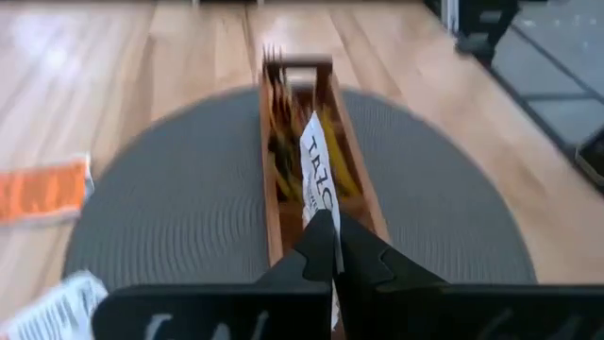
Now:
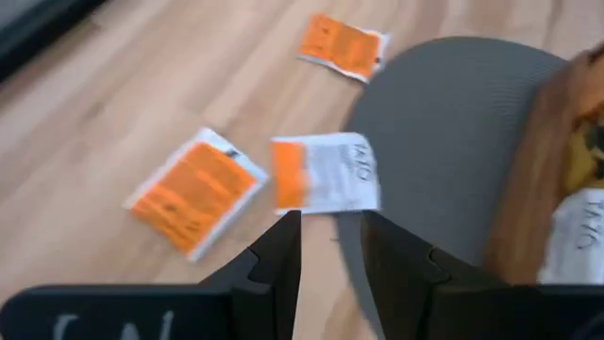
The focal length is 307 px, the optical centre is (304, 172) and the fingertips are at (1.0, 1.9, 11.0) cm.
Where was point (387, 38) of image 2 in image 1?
[89, 156]
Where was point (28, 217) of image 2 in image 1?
out of view
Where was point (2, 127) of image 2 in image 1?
out of view
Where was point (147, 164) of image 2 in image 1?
out of view
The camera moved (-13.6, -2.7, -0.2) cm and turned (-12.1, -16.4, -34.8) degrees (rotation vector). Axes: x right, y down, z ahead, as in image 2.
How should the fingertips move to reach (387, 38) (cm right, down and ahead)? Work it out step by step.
Match in image 1: (89, 156)
Lens distortion: small
Without the rotation = (89, 156) rotated by (12.1, 16.4, 34.8) degrees = (247, 10)
Disparity in x = 247 - 387 = -140 px
Pixels from centre = 247 - 304 = -57 px
Depth = (focal length * move right - pixels from centre * move ahead) / disparity = (307 * (-13.6) - (-57) * (-0.2)) / (-140) = (-4175.2 - 11.4) / (-140) = -4186.6 / (-140) = 29.9 cm
Right of the camera: about 8.1 cm
Down from the camera: about -13.2 cm
Offset = (right, down, depth) - fingertips = (8.1, -13.2, 29.9) - (1.0, 1.9, 11.0) = (7.1, -15.1, 18.9) cm
Would the fingertips close on that exact spot? no
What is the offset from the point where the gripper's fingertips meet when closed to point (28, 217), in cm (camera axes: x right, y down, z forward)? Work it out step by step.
Match in image 1: out of view, so can't triangulate
Estimated depth: about 19.6 cm
Right of the camera: about -17.9 cm
Down from the camera: about 2.9 cm
Offset = (right, down, depth) - fingertips = (-17.9, 2.9, 19.6) - (1.0, 1.9, 11.0) = (-18.9, 1.0, 8.6) cm
Would the fingertips close on that exact spot? no
